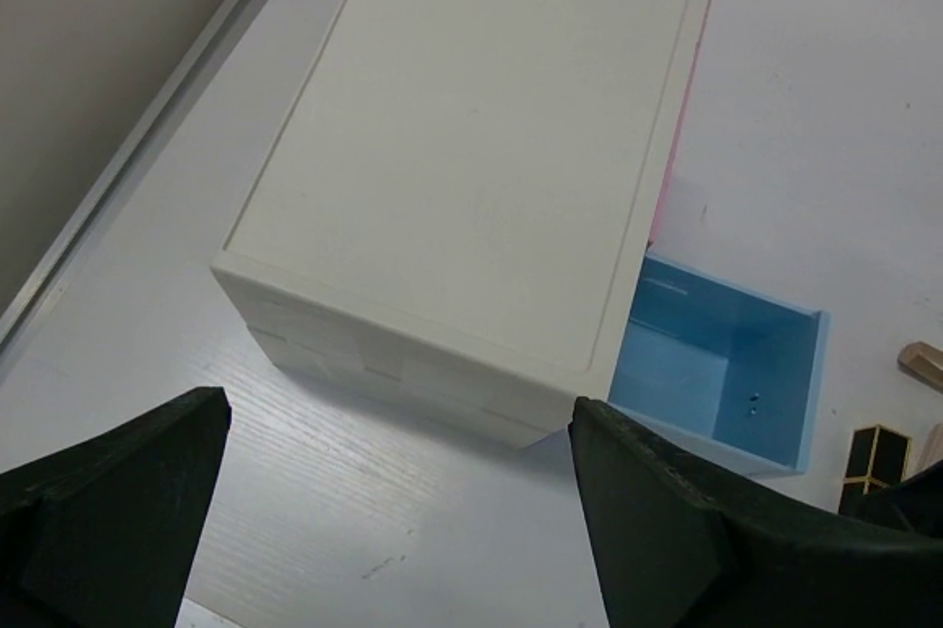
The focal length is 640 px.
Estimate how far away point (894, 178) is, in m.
0.48
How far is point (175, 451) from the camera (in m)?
0.12
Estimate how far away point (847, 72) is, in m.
0.51
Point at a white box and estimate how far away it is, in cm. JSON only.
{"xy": [433, 250], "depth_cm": 26.6}
